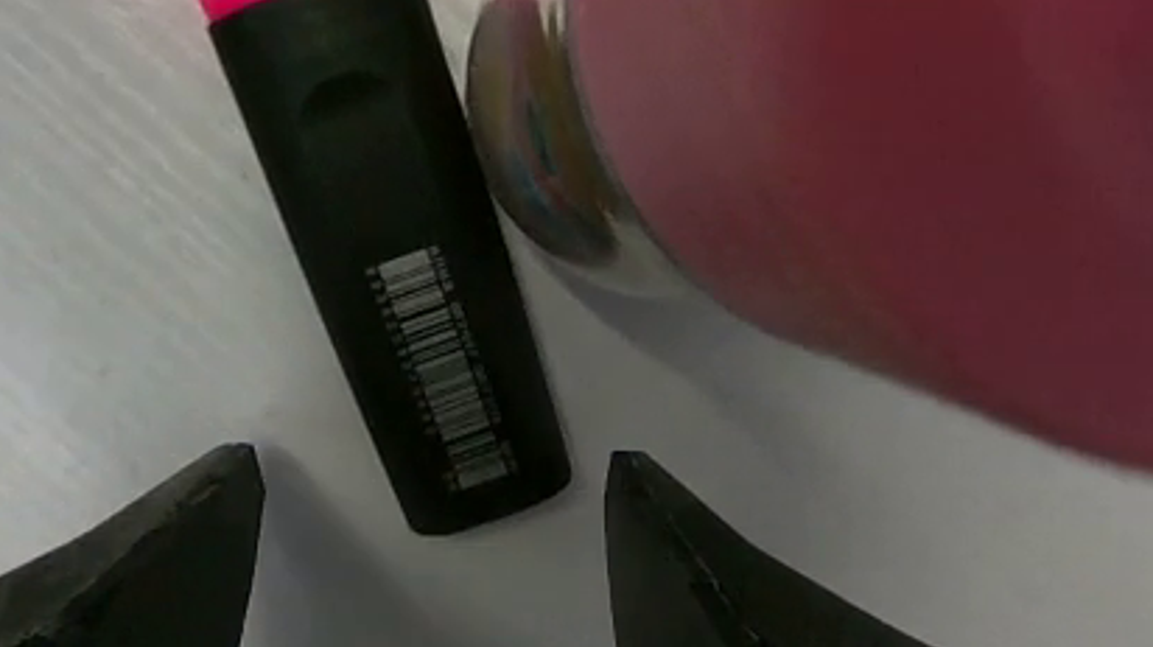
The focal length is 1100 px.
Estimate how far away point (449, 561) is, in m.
0.16
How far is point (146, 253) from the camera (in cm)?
15.1
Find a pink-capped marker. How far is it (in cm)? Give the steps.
Pixel: (323, 35)
Opposite edges: (257, 154), (452, 83)
Apparent size = sqrt((452 - 257)^2 + (154 - 83)^2) = 208 px
Real size: about 2.6 cm
Distance from the camera = focal length * real size / apparent size = 1100 * 2.6 / 208 = 13.8 cm
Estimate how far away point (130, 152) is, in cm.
14.9
